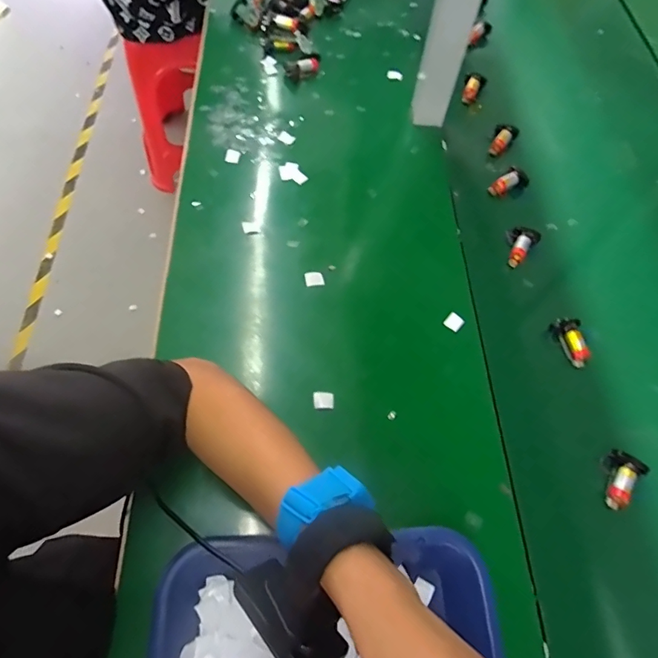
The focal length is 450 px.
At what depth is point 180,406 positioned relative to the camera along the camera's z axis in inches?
12.18

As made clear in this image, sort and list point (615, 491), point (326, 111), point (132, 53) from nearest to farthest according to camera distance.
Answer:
1. point (615, 491)
2. point (326, 111)
3. point (132, 53)

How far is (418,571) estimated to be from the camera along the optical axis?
1.228ft

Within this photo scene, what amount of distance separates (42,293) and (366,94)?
1124 millimetres

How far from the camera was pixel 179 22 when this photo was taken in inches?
41.14

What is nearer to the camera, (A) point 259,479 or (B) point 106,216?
(A) point 259,479

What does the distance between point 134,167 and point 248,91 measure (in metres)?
1.068

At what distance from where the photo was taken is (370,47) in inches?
27.95

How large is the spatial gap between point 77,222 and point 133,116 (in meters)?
0.504

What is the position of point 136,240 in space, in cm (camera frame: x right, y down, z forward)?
(-60.5, -27.9, 140.7)

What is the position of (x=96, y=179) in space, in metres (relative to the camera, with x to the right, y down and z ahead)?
(-0.784, -0.505, 1.506)

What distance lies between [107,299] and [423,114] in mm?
1117

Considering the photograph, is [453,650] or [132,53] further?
[132,53]

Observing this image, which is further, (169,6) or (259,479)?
(169,6)

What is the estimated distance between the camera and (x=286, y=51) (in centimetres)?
67.3

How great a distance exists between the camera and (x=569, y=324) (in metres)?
0.487

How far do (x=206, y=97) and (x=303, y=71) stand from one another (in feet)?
0.493

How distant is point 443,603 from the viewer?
0.365 metres

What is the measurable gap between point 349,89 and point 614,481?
59.9 cm

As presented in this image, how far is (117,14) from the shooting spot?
1.093 metres

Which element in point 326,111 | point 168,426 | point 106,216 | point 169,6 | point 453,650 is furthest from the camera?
point 106,216

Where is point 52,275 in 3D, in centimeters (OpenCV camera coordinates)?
(-81.6, -15.8, 131.7)

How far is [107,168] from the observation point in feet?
5.029
